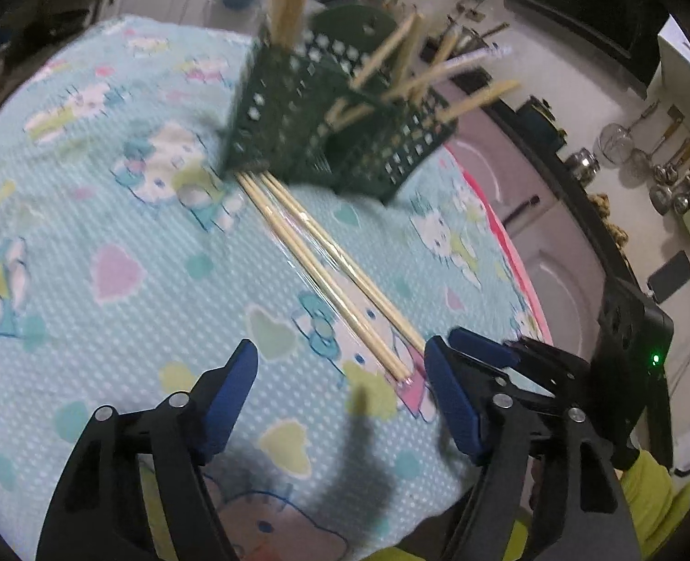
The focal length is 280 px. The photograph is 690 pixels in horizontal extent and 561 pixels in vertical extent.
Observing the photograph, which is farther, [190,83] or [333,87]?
[190,83]

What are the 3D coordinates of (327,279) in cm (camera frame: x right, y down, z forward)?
(-1.2, -0.1, 18.7)

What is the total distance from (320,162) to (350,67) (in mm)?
98

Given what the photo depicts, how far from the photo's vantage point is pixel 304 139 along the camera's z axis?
191 mm

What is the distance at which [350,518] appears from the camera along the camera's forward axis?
112 mm

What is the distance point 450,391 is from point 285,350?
93mm

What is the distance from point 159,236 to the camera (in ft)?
0.46

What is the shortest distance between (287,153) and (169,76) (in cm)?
21.9

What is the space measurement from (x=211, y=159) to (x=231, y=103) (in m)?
0.11

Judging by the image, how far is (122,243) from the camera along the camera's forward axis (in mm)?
124

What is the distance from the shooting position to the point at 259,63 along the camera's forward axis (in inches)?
4.95

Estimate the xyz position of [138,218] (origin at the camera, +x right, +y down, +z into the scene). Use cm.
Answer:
(-12.7, -3.8, 13.6)

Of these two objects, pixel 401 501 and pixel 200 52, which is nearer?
pixel 401 501

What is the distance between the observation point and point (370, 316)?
19.2 centimetres

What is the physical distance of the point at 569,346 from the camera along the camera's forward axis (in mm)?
419

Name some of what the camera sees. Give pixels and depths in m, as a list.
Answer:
- dark green perforated utensil holder [333, 121]: 0.184 m

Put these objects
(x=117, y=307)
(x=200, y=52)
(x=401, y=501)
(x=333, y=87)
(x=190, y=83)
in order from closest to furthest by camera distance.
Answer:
1. (x=117, y=307)
2. (x=401, y=501)
3. (x=333, y=87)
4. (x=190, y=83)
5. (x=200, y=52)

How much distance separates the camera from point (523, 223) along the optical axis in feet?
1.68
